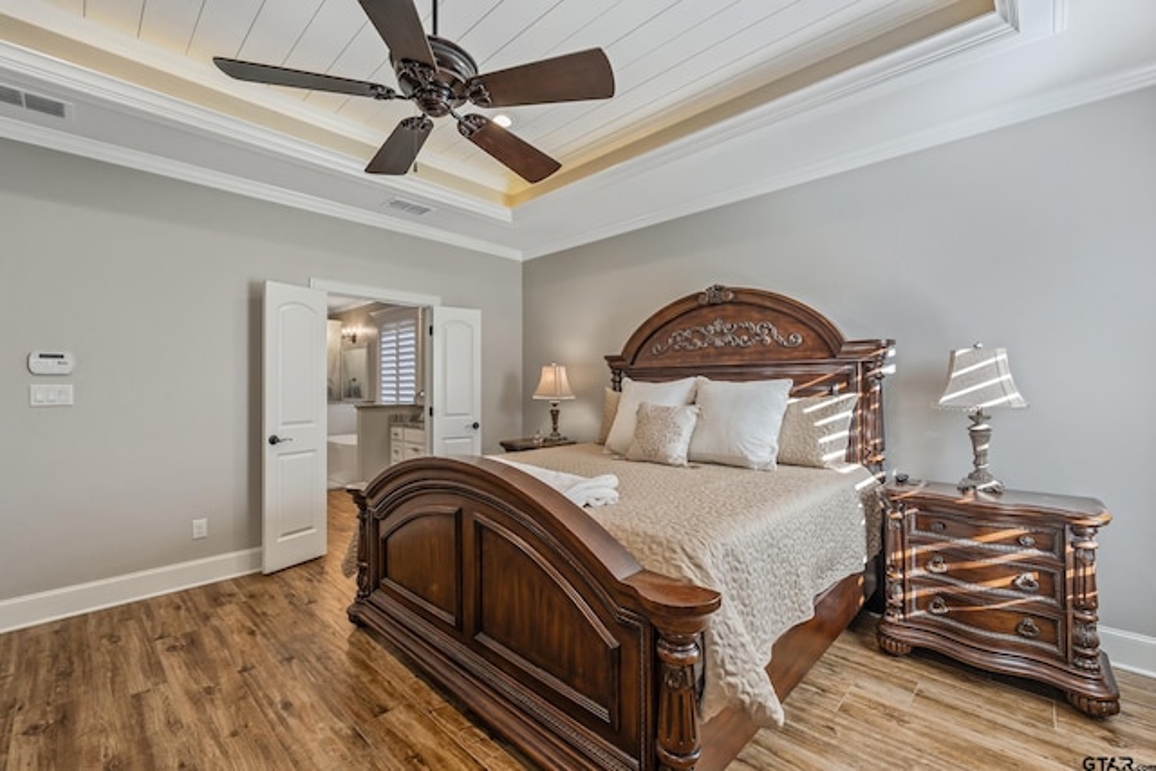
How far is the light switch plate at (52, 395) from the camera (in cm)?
286.0
